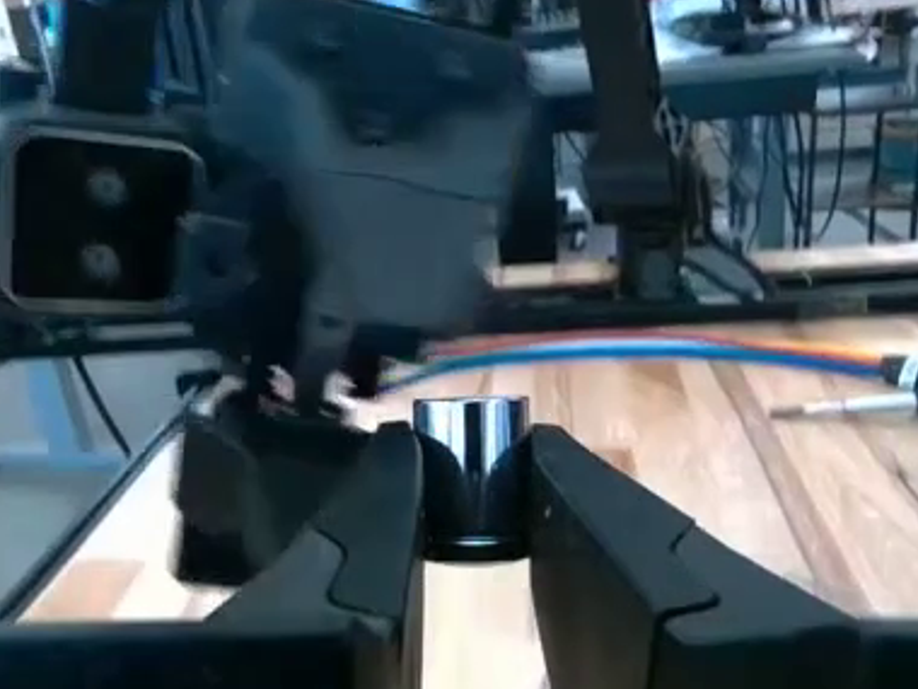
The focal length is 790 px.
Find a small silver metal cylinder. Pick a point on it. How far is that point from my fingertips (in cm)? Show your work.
Where the fingertips would meet: pixel (481, 463), depth ≈ 10.9 cm
Small silver metal cylinder: pixel (474, 487), depth ≈ 10.1 cm
Ahead = object depth − fingertip depth = 10.1 − 10.9 = -0.8 cm
Right of the fingertips ≈ -0.2 cm
Down from the fingertips ≈ 0.2 cm
Total distance = √(ahead² + right² + down²) = √((-0.8)² + (-0.2)² + 0.2²) = 0.8 cm
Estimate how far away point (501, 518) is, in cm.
10.1
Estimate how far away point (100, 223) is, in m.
0.18
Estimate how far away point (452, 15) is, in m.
0.16
